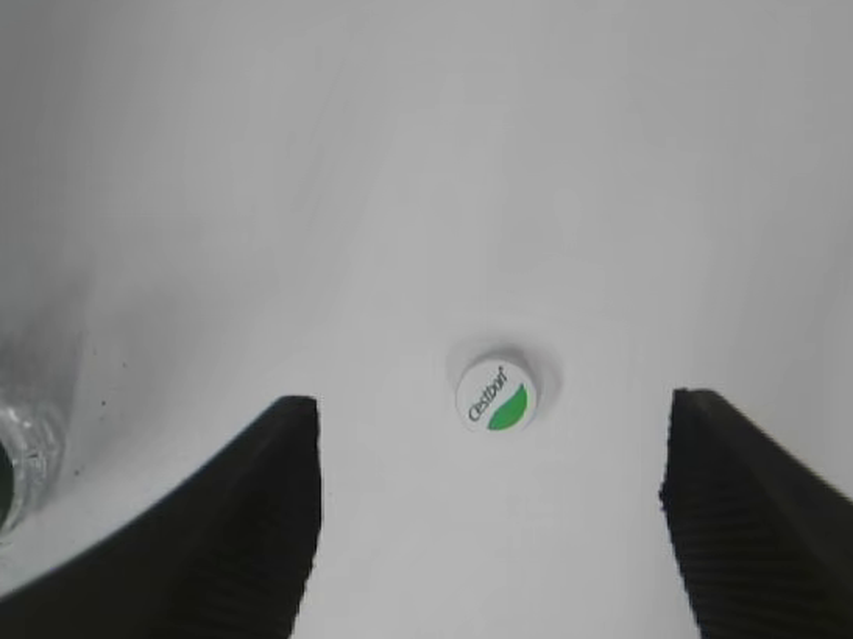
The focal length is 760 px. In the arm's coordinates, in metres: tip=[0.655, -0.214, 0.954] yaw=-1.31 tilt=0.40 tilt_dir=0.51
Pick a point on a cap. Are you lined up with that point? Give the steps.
Cap: pixel (496, 393)
Going straight down, the gripper lands at: (536, 332)
Gap right in the picture ≈ -0.016 m
Gap up in the picture ≈ -0.024 m
Picture right, in the arm's axes = (cos(yaw), sin(yaw)) = (cos(-1.31), sin(-1.31)) = (0.258, -0.966)
Picture up, in the arm's axes = (-sin(yaw), cos(yaw)) = (0.966, 0.258)
Move = gap right × picture right + gap up × picture up = -0.016 × (0.258, -0.966) + (-0.024) × (0.966, 0.258) = (-0.027, 0.009) m
Target = tip + move = (0.655, -0.214) + (-0.027, 0.009) = (0.628, -0.205) m
Distance to move = √((-0.027)² + 0.009²) = 0.028 m
Lined up (within 0.02 m)? 0.028 ≥ 0.02, so no
